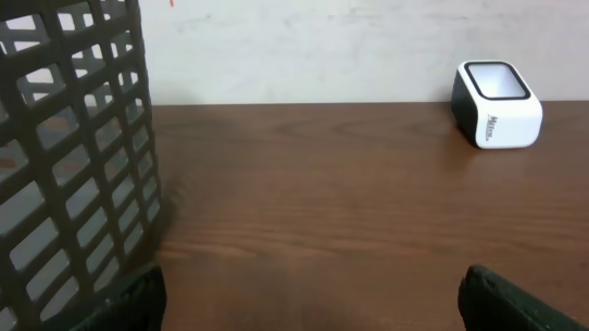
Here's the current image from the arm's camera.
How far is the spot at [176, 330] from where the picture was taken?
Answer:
10.8 inches
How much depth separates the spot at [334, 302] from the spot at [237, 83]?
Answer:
12.2 inches
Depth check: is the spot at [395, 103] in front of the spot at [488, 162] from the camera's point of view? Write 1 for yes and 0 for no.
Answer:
0
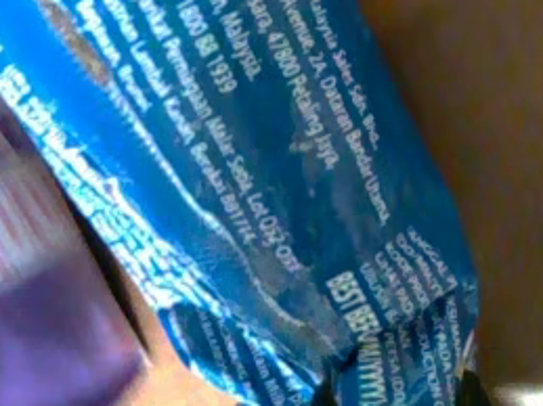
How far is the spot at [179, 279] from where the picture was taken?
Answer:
3.3 inches
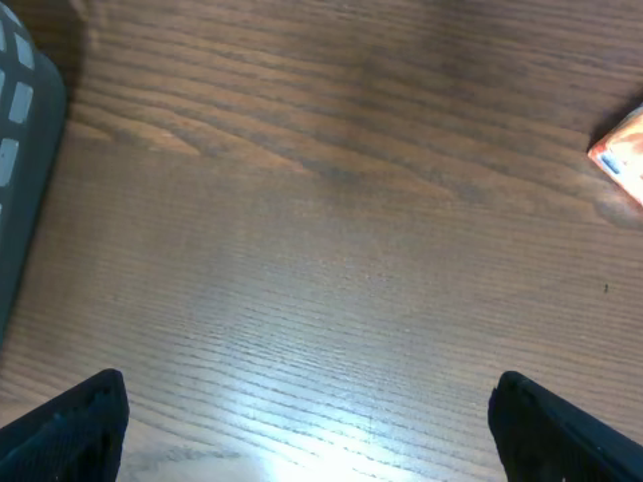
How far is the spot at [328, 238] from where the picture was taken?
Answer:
10.7 inches
